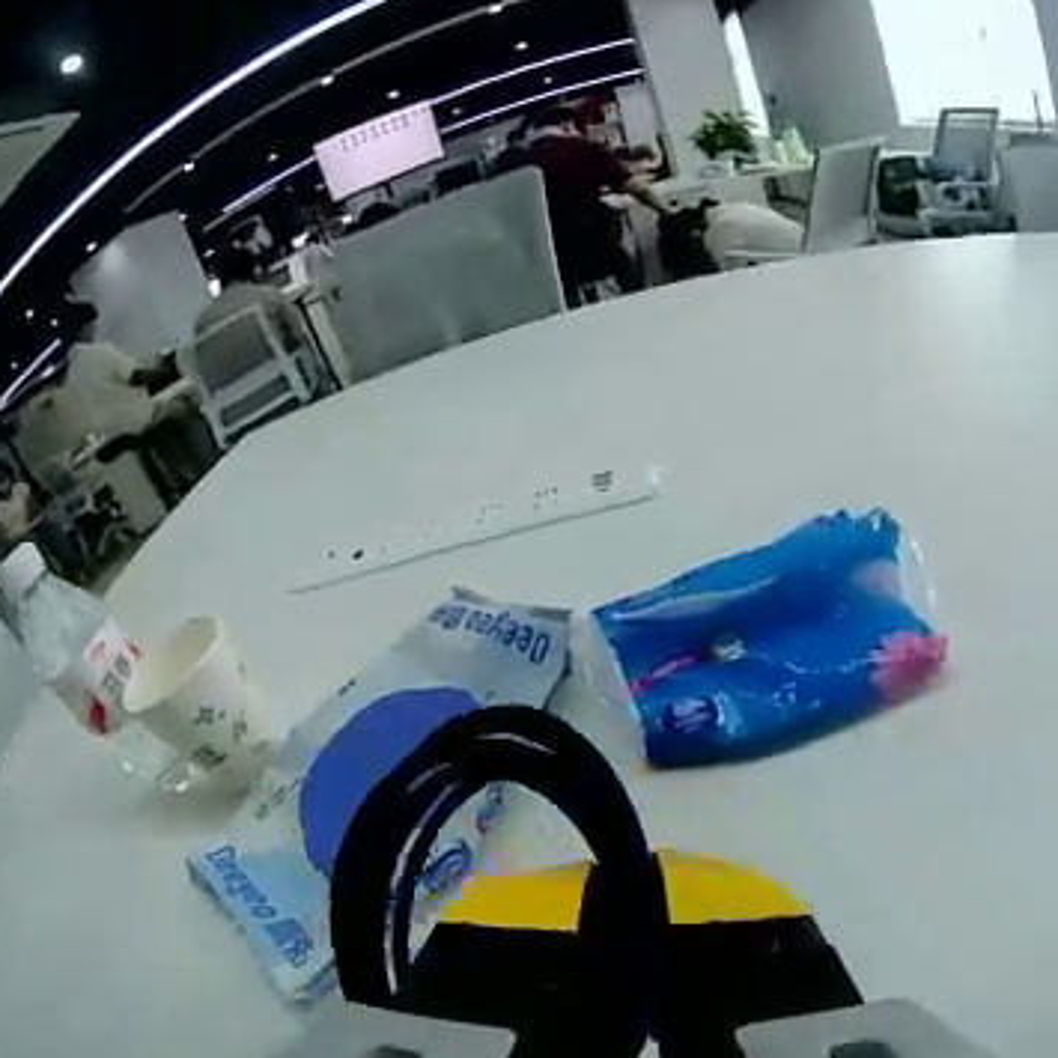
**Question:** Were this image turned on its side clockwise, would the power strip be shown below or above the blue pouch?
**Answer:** above

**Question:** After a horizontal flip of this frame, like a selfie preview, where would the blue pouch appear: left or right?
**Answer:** left

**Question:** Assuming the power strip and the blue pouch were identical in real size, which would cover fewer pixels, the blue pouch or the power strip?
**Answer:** the power strip

